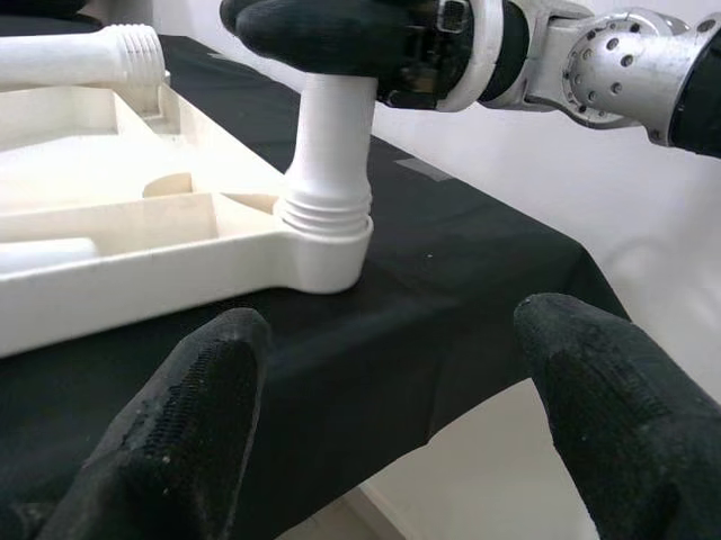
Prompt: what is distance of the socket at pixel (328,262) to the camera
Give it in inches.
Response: 10.5

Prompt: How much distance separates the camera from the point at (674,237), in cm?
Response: 39.4

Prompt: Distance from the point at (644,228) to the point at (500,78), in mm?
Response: 260

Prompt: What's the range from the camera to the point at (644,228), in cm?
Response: 40.9

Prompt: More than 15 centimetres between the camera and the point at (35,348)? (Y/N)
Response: Y

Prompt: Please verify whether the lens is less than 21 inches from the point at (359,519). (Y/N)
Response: N

